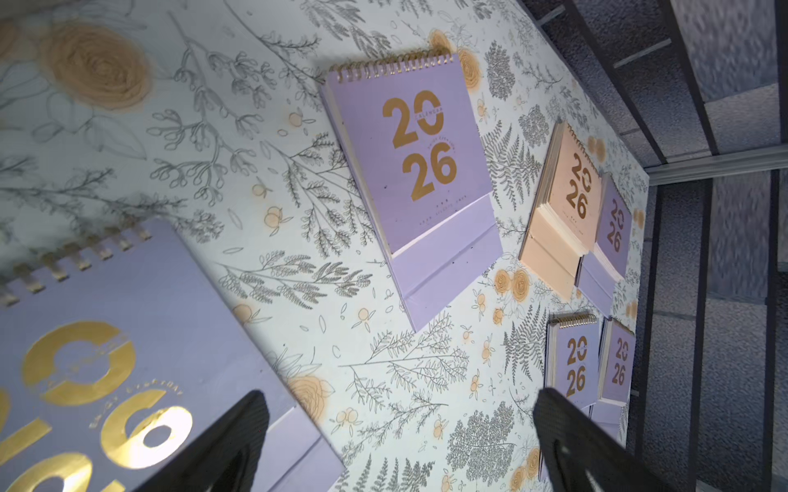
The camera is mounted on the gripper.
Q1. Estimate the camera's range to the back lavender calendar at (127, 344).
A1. 0.148 m

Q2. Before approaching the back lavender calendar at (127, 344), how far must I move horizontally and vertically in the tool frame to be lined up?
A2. left: 0.146 m; down: 0.024 m

